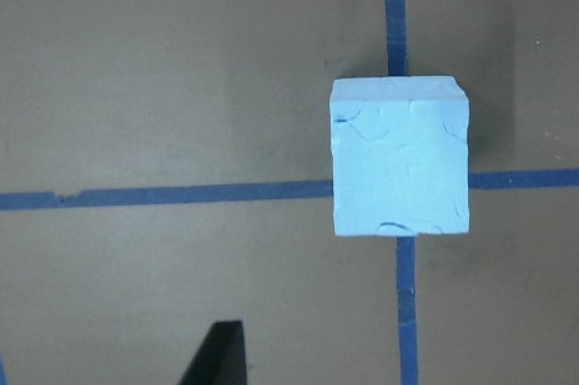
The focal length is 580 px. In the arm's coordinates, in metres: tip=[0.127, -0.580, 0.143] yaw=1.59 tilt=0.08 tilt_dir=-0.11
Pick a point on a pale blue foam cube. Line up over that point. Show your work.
Pale blue foam cube: pixel (398, 127)
Going straight down, the gripper lands at: (404, 215)
Offset right in the picture ≈ -0.002 m
Offset up in the picture ≈ 0.039 m
Picture right, in the arm's axes = (cos(yaw), sin(yaw)) = (cos(1.59), sin(1.59)) = (-0.019, 1.000)
Picture up, in the arm's axes = (-sin(yaw), cos(yaw)) = (-1.000, -0.019)
Move = offset right · picture right + offset up · picture up = -0.002 · (-0.019, 1.000) + 0.039 · (-1.000, -0.019) = (-0.039, -0.003) m
New position = tip + move = (0.127, -0.580) + (-0.039, -0.003) = (0.088, -0.583) m
Length of the move = √((-0.039)² + (-0.003)²) = 0.039 m
Lined up before moving (within 0.02 m)? 0.039 ≥ 0.02, so no
